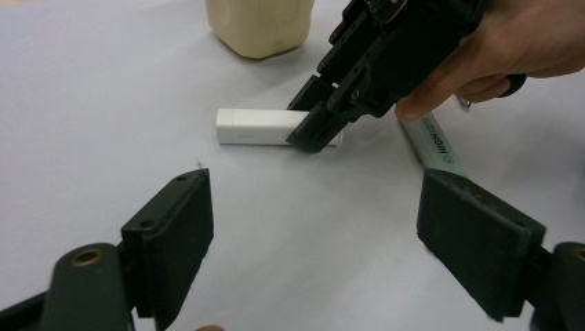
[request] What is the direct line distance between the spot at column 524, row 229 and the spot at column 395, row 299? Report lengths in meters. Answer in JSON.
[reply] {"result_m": 0.120}
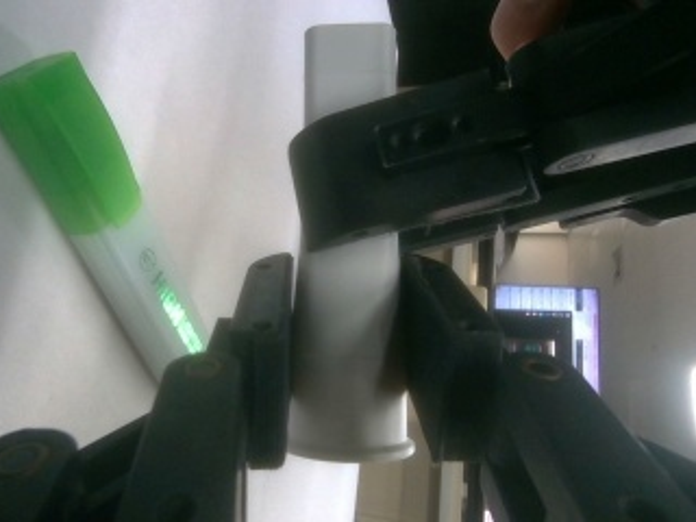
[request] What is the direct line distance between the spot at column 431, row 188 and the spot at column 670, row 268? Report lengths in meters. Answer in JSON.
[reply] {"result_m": 3.868}
